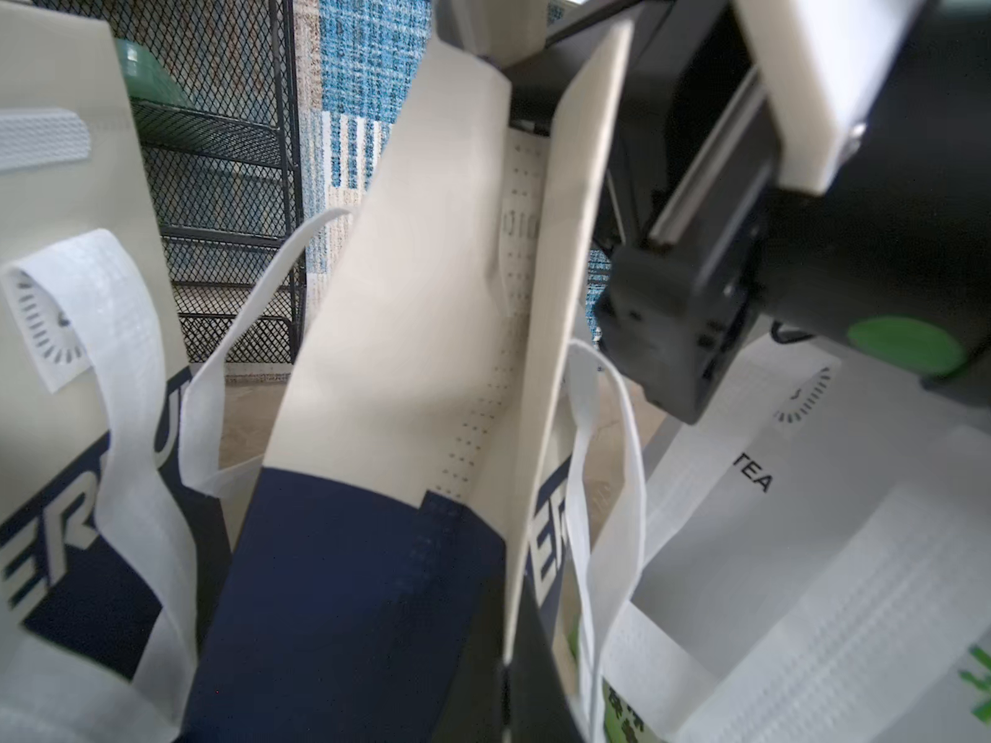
1. fingertips to the white strip @ (49, 135), forward component along the approach axis only? Answer in a sentence.
Along the gripper's pointing direction, the white strip @ (49, 135) lies ahead of the fingertips by 34 mm.
2. Right or left: which way to slide the gripper toward the white strip @ (49, 135)? Answer in a sentence.
The side of the gripper that the white strip @ (49, 135) is on is the left.
3. Do the fingers need to come up or go down in the wrist cam's view to aim at the white strip @ (49, 135)? Answer in a sentence.
Pointing the TCP at the white strip @ (49, 135) means moving it in the image up.
